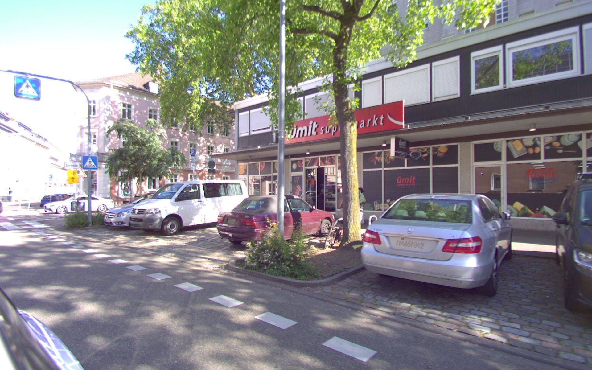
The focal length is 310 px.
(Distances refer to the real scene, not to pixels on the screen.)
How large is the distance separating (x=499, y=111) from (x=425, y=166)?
3.11 meters

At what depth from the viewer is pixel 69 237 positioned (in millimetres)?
10450

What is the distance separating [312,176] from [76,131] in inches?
1025

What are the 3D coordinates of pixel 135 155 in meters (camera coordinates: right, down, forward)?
(-8.19, -1.45, 16.10)

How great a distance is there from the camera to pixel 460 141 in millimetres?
11860

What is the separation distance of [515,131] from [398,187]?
4586 millimetres

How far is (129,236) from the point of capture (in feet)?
34.0

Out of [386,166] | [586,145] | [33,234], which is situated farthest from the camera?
[386,166]

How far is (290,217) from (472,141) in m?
7.84

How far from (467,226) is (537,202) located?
8679mm

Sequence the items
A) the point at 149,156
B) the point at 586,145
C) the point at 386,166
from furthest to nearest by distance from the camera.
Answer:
the point at 149,156
the point at 386,166
the point at 586,145

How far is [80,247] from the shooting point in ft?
27.5

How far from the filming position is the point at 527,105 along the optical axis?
10.5 m

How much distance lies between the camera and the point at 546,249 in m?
7.05

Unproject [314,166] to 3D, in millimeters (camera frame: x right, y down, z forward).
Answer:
(1240, -882, 16544)

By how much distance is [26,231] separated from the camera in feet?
38.9

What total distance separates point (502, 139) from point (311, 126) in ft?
23.7

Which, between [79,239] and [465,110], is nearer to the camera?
[79,239]

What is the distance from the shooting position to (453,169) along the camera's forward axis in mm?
11997

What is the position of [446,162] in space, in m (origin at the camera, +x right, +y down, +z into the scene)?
(6.12, -0.84, 12.16)

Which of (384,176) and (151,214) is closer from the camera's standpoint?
(151,214)

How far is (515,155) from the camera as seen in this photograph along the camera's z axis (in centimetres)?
1070

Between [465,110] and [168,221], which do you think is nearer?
[168,221]
